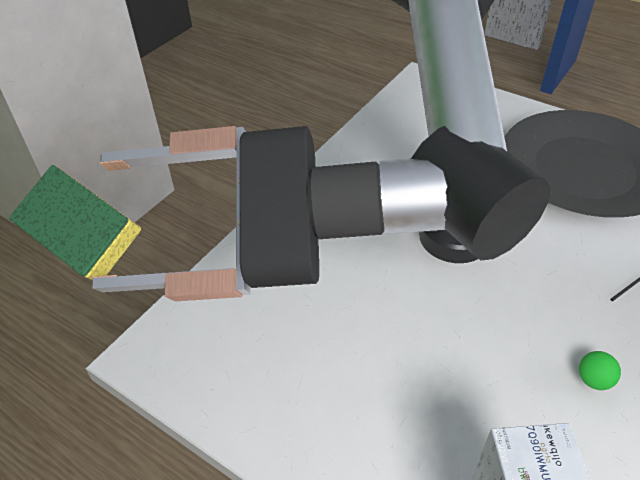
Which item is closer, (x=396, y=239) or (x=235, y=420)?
(x=235, y=420)

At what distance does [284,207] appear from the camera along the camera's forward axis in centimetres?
45.8

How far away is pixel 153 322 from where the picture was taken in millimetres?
759

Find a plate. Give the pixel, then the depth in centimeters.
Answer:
(582, 160), 95.0 centimeters

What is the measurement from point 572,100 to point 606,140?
1.47m

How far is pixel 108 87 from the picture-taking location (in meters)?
1.61

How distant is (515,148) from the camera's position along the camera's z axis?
958 mm

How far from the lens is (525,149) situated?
3.159 ft

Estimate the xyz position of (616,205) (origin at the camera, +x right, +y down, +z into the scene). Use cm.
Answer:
(42.3, -4.9, 86.9)

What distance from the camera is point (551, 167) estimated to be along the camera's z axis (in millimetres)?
940

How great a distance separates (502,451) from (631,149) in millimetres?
684

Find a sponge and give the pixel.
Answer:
(74,224)

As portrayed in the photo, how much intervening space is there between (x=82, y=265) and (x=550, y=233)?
0.63 m

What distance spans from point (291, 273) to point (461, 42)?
0.22m

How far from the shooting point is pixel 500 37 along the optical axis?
103.36 inches

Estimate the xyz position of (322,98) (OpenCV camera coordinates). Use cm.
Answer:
(1.0, -54.7, 236.0)

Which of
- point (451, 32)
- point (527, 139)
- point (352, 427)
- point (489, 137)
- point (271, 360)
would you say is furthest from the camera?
point (527, 139)

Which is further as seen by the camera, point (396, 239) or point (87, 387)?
point (87, 387)

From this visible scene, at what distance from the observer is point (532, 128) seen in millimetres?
993
